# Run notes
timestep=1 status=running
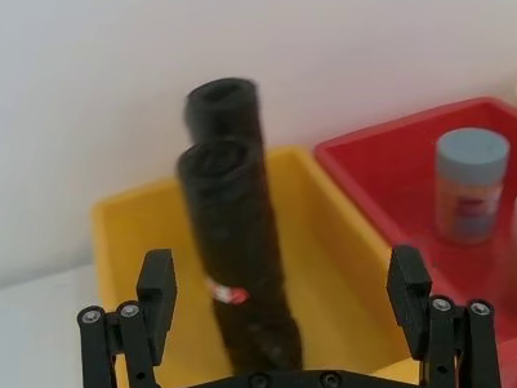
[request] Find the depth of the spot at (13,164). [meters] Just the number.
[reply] 0.380
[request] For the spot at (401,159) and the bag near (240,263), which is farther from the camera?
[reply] spot at (401,159)
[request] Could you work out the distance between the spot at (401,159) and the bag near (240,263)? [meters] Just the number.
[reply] 0.248
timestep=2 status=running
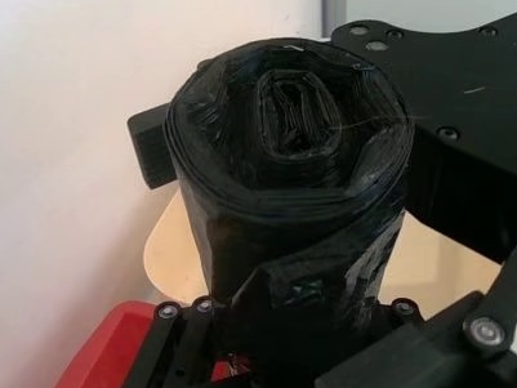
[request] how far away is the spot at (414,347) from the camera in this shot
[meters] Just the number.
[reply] 0.088
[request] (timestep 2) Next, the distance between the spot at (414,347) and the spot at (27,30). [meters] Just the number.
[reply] 0.269
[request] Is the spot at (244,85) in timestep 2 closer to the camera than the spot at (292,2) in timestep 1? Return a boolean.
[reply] true
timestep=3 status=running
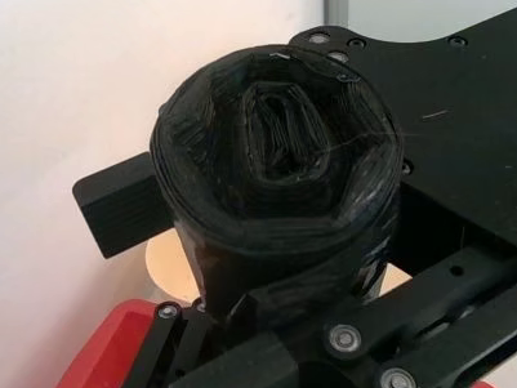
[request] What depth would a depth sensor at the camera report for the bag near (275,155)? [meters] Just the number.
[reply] 0.099
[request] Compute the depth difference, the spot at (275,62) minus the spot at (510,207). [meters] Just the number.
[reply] 0.030
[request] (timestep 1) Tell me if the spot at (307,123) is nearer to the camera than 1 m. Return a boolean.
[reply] true
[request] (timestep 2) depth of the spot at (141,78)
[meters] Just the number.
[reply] 0.391
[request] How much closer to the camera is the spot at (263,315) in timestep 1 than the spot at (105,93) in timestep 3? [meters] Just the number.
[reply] 0.068
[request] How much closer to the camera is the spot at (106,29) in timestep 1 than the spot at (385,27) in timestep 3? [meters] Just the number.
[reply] 0.606
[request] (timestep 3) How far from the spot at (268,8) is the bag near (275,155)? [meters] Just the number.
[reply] 0.603
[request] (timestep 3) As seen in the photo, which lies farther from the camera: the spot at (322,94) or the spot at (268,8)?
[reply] spot at (268,8)
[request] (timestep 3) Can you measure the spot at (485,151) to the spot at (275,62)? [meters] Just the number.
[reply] 0.047
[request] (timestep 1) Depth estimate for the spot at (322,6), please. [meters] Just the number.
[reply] 0.405
